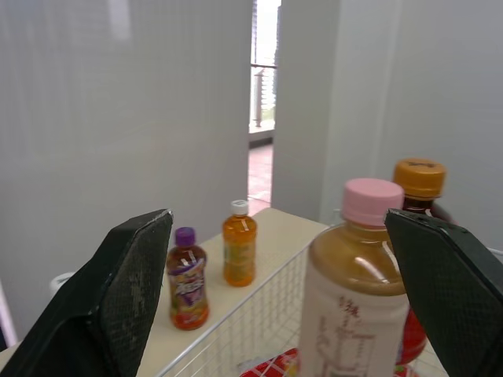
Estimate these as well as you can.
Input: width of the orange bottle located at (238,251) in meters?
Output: 0.057 meters
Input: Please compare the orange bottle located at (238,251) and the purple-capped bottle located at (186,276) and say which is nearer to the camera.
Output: the purple-capped bottle
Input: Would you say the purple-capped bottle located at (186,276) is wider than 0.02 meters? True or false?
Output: true
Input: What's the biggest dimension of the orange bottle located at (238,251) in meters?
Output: 0.159 meters
